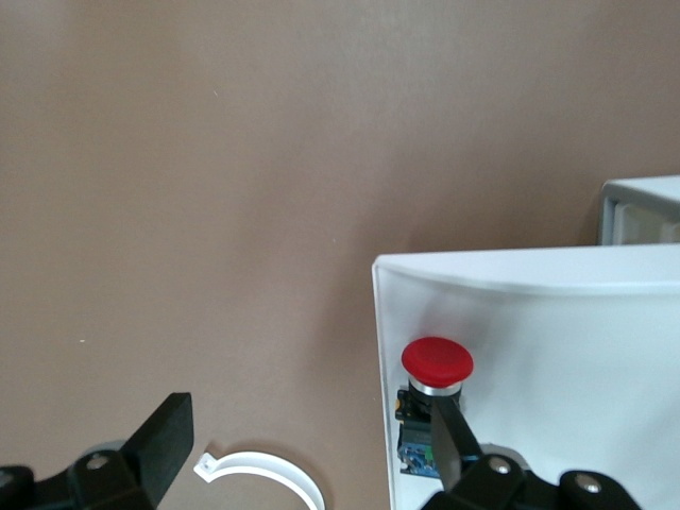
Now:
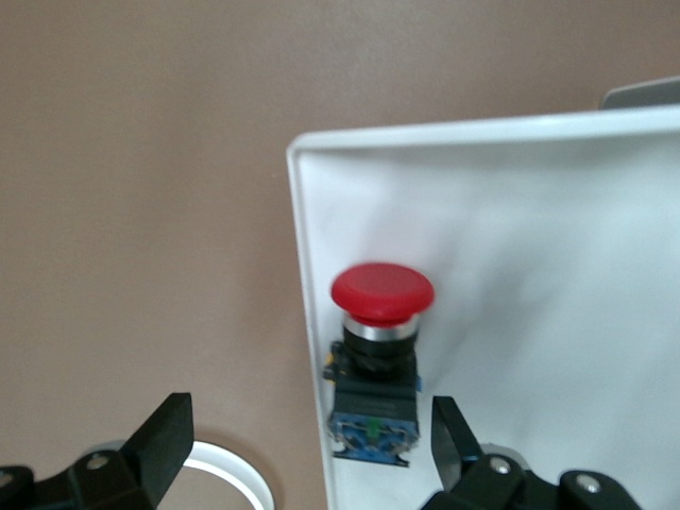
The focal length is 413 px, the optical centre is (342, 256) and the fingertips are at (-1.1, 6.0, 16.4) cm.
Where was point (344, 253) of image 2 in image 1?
[409, 330]
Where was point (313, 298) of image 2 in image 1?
[385, 359]
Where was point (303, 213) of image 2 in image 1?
[381, 303]
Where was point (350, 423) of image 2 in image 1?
[413, 449]
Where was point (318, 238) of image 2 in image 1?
[390, 321]
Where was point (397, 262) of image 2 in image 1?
[445, 336]
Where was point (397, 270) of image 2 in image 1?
[448, 345]
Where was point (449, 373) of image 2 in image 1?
[481, 414]
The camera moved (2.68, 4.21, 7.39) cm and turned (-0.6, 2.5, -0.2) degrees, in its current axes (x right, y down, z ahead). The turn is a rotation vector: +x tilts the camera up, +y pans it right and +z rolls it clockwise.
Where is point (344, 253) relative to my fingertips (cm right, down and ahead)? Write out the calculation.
Same point in image 1: (409, 330)
Lens distortion: small
Without the rotation = (409, 330) rotated by (0.6, -2.5, 0.2) degrees = (390, 325)
Disparity in y = 325 - 253 = 72 px
Pixels from centre = 325 - 256 = 69 px
Depth = (focal length · move down - pixels from centre · move ahead) / disparity = (413 · 4.21 - 69 · 7.39) / 72 = (1738.73 - 509.91) / 72 = 1228.82 / 72 = 17.1 cm
Right of the camera = (x - centre x) · depth / focal length = (344 - 342) · 17.1 / 413 = 0.1 cm
Down from the camera = (y - centre y) · depth / focal length = (253 - 256) · 17.1 / 413 = -0.1 cm
Offset = (right, down, depth) - fingertips = (0.1, -0.1, 17.1) - (-1.1, 6.0, 16.4) = (1.2, -6.1, 0.7) cm
Between the fingers? no
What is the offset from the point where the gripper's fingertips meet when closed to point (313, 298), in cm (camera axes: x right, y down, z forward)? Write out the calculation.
Same point in image 1: (385, 359)
Lens distortion: small
Without the rotation = (385, 359) rotated by (0.6, -2.5, 0.2) degrees = (366, 354)
Disparity in y = 354 - 298 = 56 px
Pixels from centre = 354 - 256 = 98 px
Depth = (focal length · move down - pixels from centre · move ahead) / disparity = (413 · 4.21 - 98 · 7.39) / 56 = (1738.73 - 724.22) / 56 = 1014.51 / 56 = 18.1 cm
Right of the camera = (x - centre x) · depth / focal length = (313 - 342) · 18.1 / 413 = -1.3 cm
Down from the camera = (y - centre y) · depth / focal length = (298 - 256) · 18.1 / 413 = 1.8 cm
Offset = (right, down, depth) - fingertips = (-1.3, 1.8, 18.1) - (-1.1, 6.0, 16.4) = (-0.2, -4.2, 1.7) cm
Between the fingers? no
